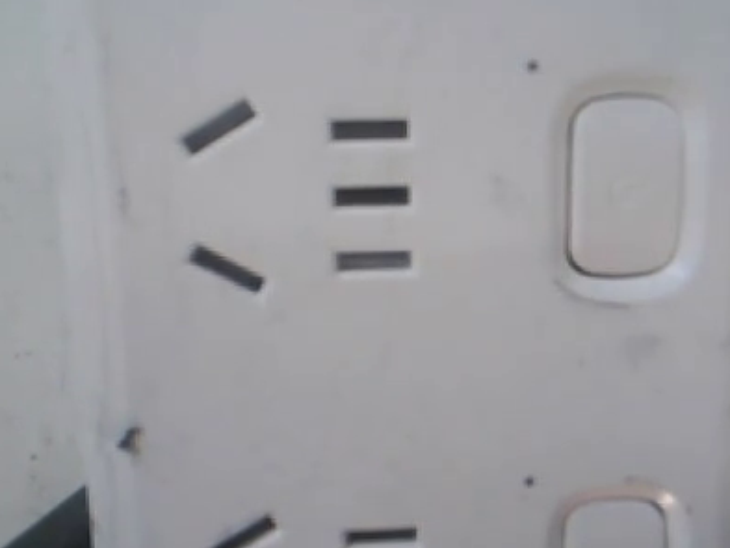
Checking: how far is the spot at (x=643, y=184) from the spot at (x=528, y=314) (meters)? 0.014 meters
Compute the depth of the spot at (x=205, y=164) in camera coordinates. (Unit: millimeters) 73 millimeters
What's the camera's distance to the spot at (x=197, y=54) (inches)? 2.8 inches
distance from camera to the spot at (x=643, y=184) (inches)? 2.9 inches
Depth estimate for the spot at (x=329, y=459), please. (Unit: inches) 3.0 inches
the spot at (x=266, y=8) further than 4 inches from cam No
